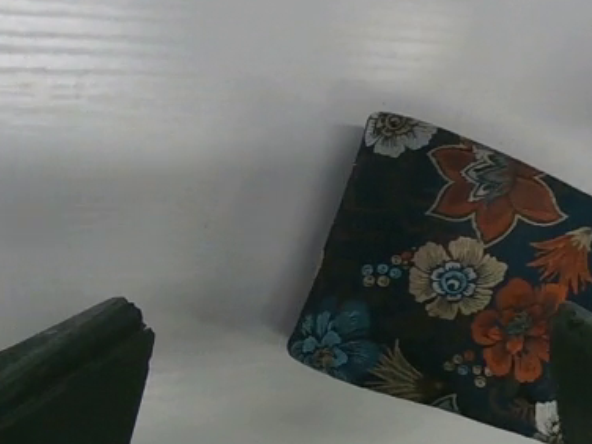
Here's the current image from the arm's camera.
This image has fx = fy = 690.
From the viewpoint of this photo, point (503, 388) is 18 cm away.
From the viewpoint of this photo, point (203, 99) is 20 cm away.
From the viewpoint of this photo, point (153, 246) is 20 cm away.
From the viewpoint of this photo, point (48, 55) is 19 cm away.
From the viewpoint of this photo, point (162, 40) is 20 cm away.
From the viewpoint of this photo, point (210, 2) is 20 cm away.
